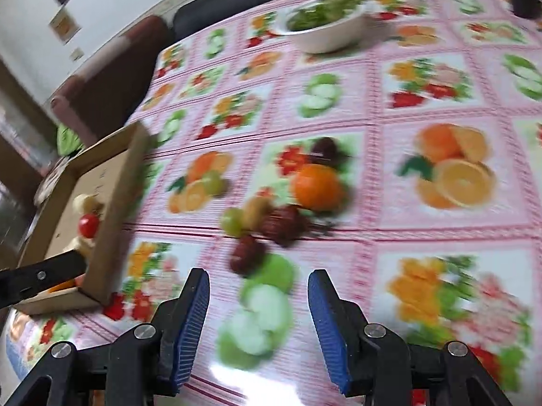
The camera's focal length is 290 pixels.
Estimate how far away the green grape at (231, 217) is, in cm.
23.0
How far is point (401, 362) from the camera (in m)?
0.061
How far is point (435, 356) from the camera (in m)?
0.065
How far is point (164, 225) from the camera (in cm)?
29.0
